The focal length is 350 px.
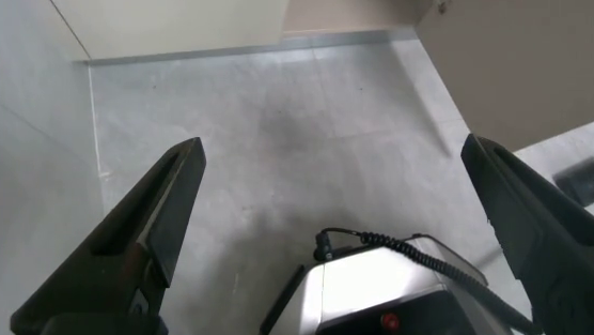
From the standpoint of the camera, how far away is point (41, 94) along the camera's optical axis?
543 mm

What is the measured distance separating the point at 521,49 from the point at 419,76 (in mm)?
350

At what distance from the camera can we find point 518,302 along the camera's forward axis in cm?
85.5

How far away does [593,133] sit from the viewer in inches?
41.33

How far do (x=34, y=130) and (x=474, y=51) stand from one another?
0.822 metres

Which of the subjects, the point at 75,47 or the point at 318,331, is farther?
the point at 75,47

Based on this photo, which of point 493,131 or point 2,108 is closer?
point 2,108

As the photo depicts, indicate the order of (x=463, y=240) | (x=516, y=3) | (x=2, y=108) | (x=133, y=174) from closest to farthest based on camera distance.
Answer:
(x=2, y=108) < (x=516, y=3) < (x=133, y=174) < (x=463, y=240)

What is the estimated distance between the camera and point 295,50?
92.0 centimetres

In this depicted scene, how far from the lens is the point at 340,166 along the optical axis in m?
0.861

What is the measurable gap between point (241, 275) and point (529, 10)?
0.757m

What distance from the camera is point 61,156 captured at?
58.4cm

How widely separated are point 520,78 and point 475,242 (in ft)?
1.394

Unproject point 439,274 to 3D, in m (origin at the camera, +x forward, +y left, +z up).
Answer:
(0.577, -0.237, -0.178)

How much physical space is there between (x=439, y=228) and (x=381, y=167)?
211mm

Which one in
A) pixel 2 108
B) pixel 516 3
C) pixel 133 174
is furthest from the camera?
pixel 133 174

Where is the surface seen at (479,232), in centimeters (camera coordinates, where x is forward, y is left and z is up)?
(89.0, -47.1, -16.9)

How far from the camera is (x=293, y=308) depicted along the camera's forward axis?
51.6 cm

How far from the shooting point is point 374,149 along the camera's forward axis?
893 millimetres

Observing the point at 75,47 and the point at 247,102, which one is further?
the point at 247,102

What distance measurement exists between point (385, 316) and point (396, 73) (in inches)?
26.35

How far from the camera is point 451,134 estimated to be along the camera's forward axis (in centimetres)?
95.4

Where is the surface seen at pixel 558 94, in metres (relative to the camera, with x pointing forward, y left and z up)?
(0.616, -0.476, 0.133)
